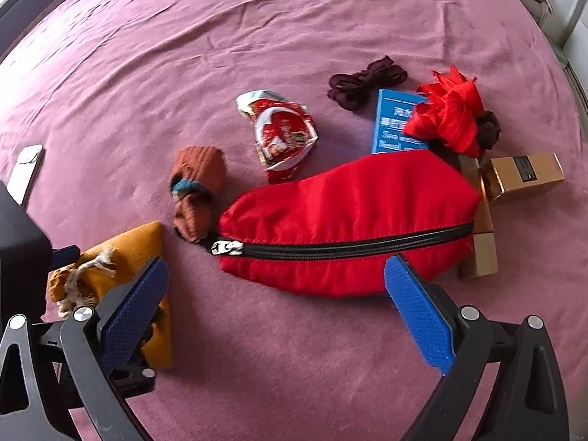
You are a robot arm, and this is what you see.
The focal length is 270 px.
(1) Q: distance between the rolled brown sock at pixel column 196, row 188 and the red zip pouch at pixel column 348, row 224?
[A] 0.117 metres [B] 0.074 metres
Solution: A
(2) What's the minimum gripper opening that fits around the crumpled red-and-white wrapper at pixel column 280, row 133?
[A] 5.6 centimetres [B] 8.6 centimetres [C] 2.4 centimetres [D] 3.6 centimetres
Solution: A
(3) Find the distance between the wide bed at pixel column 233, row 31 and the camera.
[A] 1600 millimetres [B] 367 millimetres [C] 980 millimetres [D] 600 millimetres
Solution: B
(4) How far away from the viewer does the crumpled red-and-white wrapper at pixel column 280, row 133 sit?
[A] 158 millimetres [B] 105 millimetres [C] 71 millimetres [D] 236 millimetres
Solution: D
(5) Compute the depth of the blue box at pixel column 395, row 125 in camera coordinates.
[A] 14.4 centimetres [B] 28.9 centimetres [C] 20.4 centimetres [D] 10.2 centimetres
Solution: C
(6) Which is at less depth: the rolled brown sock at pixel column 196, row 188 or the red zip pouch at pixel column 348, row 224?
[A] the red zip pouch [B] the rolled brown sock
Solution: A
